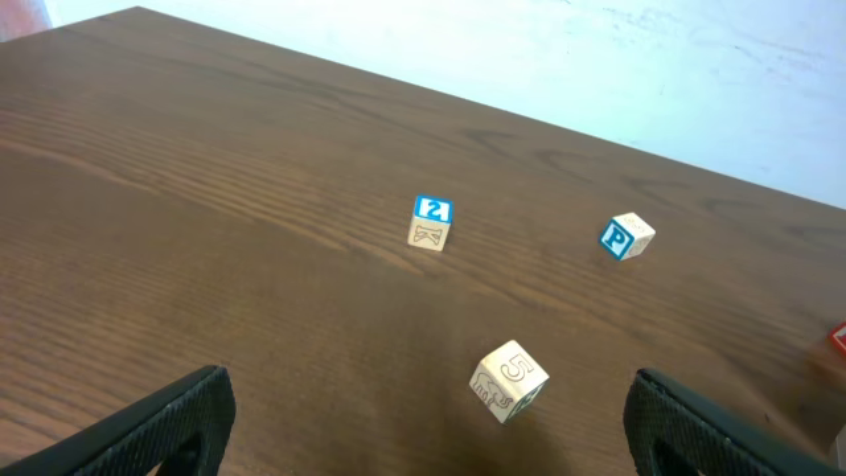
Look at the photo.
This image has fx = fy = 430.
1. Width across the stray block at pixel 432,209, please.
2.8 cm
2. length the stray block at pixel 432,209 please
4.0 cm
3. The stray block at pixel 432,209 is how far from the camera?
33.5 cm
